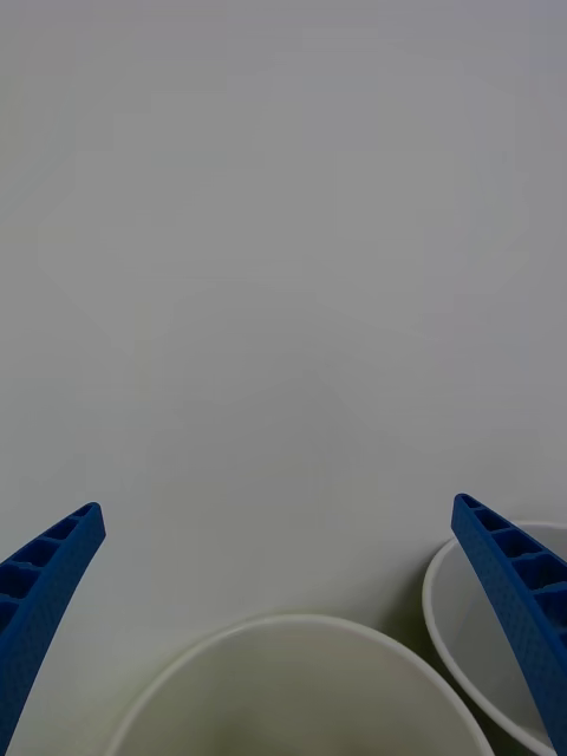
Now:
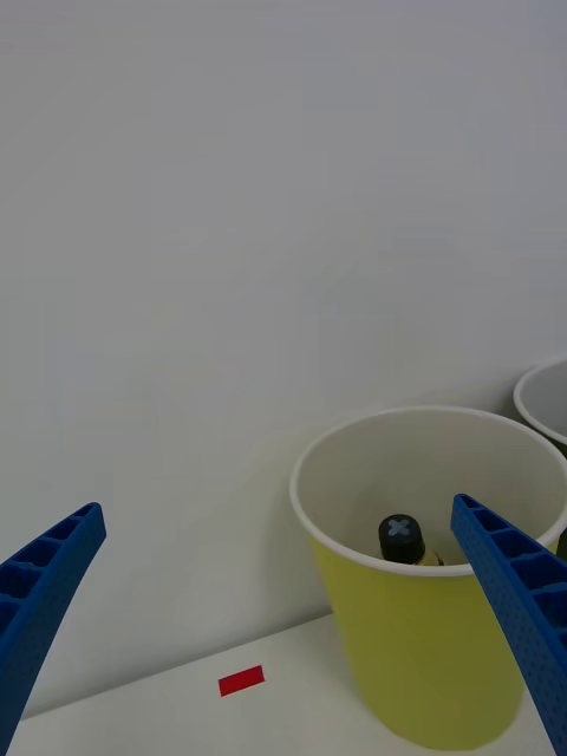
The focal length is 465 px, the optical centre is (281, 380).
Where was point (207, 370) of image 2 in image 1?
out of view
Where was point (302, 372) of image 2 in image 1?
[122, 597]
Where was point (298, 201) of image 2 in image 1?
[113, 358]
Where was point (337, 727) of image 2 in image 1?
out of view
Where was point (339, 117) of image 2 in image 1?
[184, 238]
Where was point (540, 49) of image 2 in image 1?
[455, 175]
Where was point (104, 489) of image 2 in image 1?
out of view
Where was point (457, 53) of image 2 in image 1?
[356, 168]
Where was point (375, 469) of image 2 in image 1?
[232, 714]
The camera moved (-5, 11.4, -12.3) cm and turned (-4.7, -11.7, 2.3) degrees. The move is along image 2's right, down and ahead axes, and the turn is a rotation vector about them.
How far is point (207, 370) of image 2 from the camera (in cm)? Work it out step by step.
Same point in image 1: out of view, so can't triangulate
Depth by eye: about 39.4 cm
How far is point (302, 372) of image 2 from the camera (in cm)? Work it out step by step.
Same point in image 1: (122, 597)
Lens distortion: small
Corrected for the turn = (122, 597) rotated by (4.7, 11.7, -2.3) degrees = (233, 548)
Disparity in y = 548 - 372 = 176 px
Pixels from centre = 548 - 380 = 168 px
Depth = (focal length * move down - pixels from centre * move ahead) / disparity = (465 * 11.4 - 168 * (-12.3)) / 176 = (5301 - (-2066.4)) / 176 = 7367.4 / 176 = 41.9 cm
